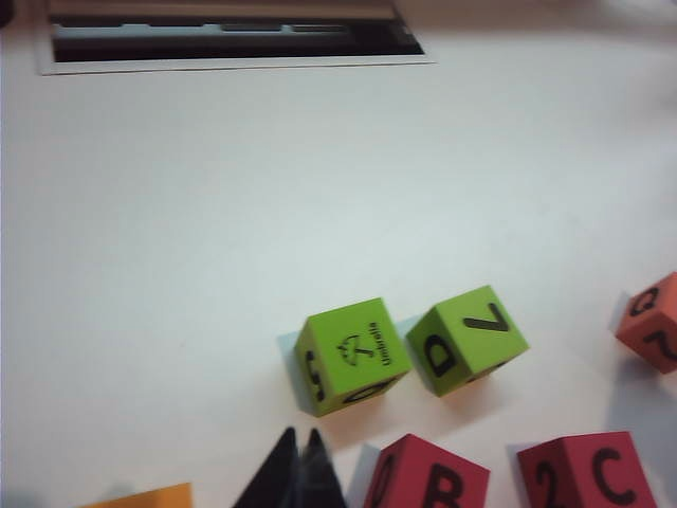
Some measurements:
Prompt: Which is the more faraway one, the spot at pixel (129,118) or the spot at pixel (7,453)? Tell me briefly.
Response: the spot at pixel (129,118)

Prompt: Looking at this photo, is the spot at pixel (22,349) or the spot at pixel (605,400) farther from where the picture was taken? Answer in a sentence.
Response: The spot at pixel (605,400) is more distant.

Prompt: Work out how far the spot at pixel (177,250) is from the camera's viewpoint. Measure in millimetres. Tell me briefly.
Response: Close to 346 millimeters.

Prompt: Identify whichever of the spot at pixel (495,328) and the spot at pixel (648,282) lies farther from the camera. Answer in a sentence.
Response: The more distant is the spot at pixel (648,282).

